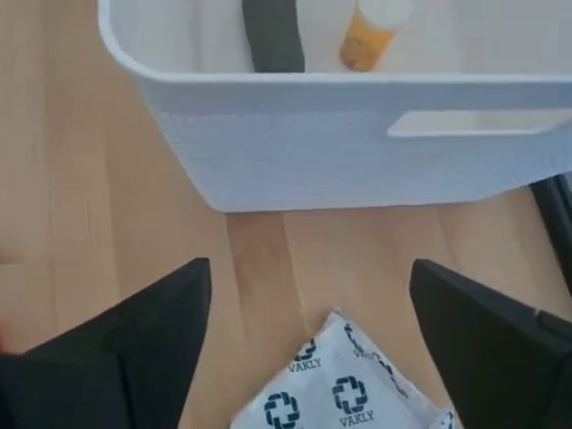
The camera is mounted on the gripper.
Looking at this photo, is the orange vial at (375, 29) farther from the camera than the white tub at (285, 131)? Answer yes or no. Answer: Yes
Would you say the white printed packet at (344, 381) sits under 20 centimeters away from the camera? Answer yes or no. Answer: No
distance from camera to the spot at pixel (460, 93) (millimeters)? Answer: About 136 millimeters
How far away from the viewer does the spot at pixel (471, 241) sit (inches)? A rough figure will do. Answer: About 14 inches
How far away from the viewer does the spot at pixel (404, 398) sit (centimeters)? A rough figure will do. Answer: About 28 centimeters
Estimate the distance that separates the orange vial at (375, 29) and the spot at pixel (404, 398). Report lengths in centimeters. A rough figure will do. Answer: About 29 centimeters
